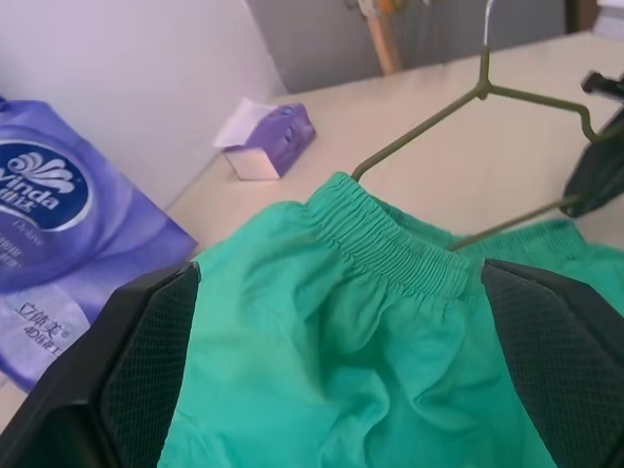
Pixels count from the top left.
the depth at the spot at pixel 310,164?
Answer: approximately 59.2 cm
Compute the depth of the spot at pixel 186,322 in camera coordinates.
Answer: approximately 9.4 cm
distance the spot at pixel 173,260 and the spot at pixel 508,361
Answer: approximately 45.0 cm
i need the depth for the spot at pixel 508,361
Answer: approximately 9.3 cm
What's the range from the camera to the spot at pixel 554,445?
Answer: approximately 7.5 cm
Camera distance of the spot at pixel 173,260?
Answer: approximately 49.1 cm
